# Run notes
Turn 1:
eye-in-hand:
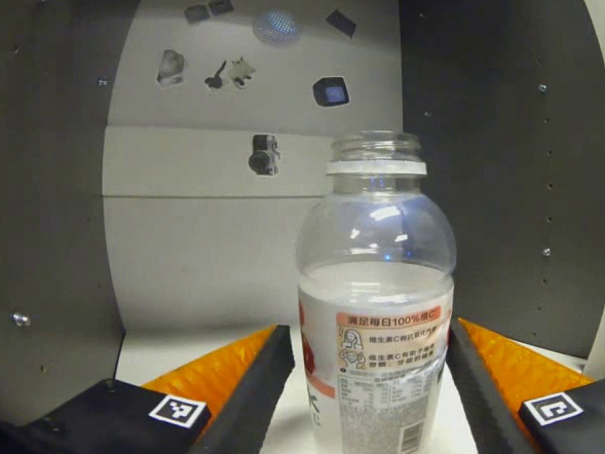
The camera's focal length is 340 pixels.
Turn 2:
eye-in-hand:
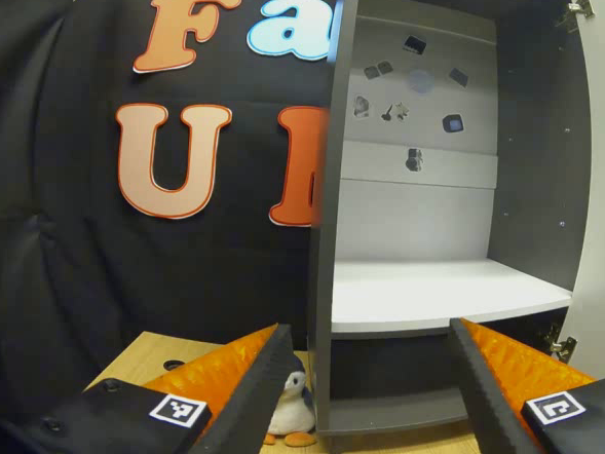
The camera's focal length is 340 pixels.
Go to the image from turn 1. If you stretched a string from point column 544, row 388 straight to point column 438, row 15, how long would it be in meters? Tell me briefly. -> 0.44 m
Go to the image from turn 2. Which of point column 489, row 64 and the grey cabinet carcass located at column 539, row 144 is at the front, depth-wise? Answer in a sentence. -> That's the grey cabinet carcass located at column 539, row 144.
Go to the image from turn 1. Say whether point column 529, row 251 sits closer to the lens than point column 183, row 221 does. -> yes
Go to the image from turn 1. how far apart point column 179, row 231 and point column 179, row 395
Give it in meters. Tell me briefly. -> Estimated: 0.25 m.
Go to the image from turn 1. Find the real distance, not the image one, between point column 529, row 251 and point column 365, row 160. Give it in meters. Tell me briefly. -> 0.23 m or so.
